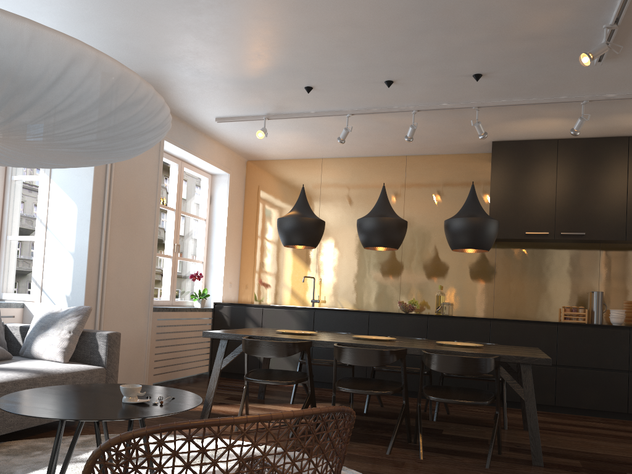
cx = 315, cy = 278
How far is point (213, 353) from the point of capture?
21.3ft

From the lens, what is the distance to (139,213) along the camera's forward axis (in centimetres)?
514

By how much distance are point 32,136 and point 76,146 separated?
0.53 feet

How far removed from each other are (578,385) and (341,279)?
287cm

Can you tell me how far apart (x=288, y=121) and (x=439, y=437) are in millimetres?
3406

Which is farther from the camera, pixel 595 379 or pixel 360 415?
pixel 595 379

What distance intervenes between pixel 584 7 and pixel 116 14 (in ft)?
9.68

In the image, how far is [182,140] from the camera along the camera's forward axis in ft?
19.0

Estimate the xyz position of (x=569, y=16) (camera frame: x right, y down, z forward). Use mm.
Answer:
(1559, -1606, 3357)

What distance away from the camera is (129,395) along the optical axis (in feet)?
7.75

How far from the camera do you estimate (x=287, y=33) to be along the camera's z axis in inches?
148

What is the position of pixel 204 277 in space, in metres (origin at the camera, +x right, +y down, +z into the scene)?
(-1.39, -0.01, 6.81)

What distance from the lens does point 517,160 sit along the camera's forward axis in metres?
5.77

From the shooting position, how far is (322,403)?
514 cm

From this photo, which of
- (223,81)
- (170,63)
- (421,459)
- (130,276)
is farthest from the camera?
(130,276)

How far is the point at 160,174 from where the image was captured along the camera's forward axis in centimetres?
543

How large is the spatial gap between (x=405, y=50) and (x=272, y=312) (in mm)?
3327

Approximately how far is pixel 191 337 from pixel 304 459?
17.0 ft

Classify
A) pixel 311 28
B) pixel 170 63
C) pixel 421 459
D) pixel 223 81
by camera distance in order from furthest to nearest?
pixel 223 81 → pixel 170 63 → pixel 311 28 → pixel 421 459

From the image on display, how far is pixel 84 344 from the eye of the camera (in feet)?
13.1

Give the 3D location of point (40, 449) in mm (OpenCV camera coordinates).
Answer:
(-1603, 998, 3174)

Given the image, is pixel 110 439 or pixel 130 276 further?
pixel 130 276
